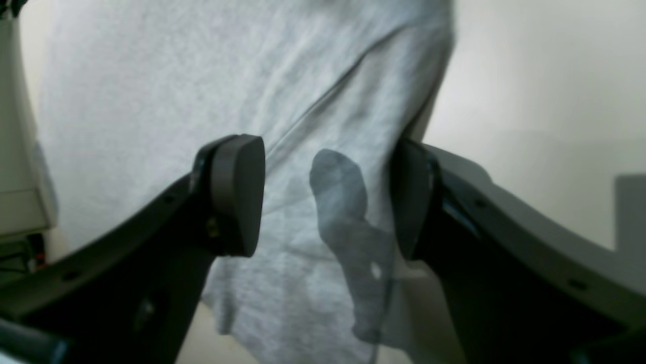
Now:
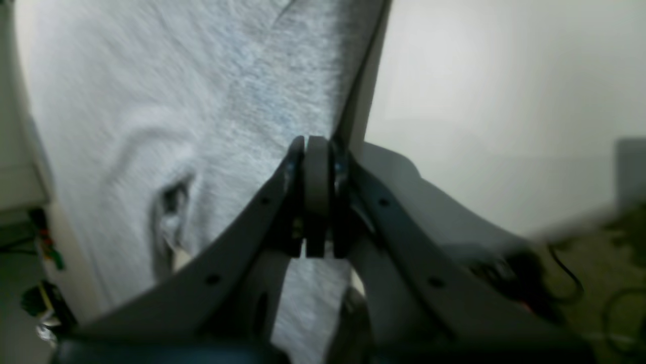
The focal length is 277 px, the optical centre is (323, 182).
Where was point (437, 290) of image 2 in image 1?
on the gripper
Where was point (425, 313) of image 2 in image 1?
on the gripper
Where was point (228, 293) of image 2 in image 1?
on the gripper
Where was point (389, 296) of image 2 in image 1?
on the gripper
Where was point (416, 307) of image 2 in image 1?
on the gripper
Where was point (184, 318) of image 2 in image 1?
on the gripper
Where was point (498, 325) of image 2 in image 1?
on the gripper
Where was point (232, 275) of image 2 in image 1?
on the gripper
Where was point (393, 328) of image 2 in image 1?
on the gripper
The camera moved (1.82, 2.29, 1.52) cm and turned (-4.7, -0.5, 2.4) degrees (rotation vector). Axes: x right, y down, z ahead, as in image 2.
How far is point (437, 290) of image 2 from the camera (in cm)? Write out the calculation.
Same point in image 1: it moves with the camera, so can't triangulate
Depth ≈ 5.5 cm
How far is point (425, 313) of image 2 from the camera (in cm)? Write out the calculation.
Same point in image 1: it moves with the camera, so can't triangulate
Depth ≈ 5.2 cm
